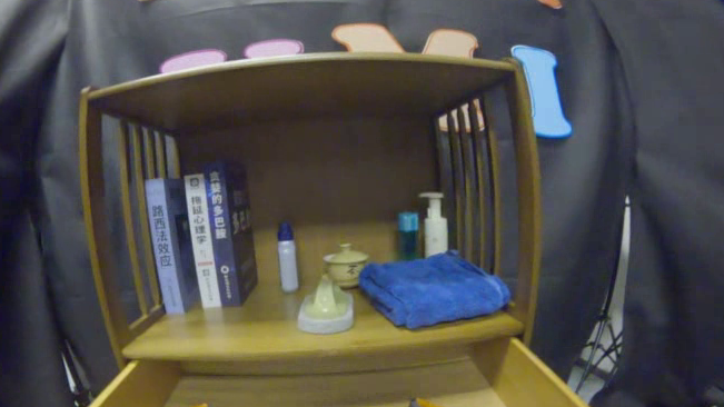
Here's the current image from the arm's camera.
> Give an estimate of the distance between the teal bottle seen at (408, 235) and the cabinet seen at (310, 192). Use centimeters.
22 centimeters
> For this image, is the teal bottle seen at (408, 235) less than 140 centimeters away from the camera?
Yes.
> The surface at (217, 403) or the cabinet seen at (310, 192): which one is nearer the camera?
Going with the surface at (217, 403).
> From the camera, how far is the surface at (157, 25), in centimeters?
Close to 68 centimeters.
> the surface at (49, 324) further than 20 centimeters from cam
Yes.
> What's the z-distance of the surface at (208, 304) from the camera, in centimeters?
55 centimeters.
